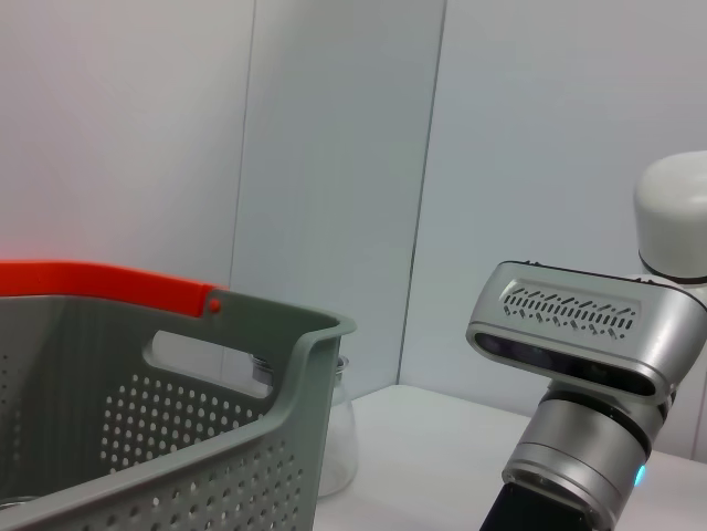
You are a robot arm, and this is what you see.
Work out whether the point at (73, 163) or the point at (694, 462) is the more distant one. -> point at (694, 462)
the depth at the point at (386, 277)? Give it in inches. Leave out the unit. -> 35.7
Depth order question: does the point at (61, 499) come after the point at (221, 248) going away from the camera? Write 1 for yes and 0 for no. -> 0
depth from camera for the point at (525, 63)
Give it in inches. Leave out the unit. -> 34.7
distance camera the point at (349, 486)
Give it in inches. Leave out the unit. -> 24.2
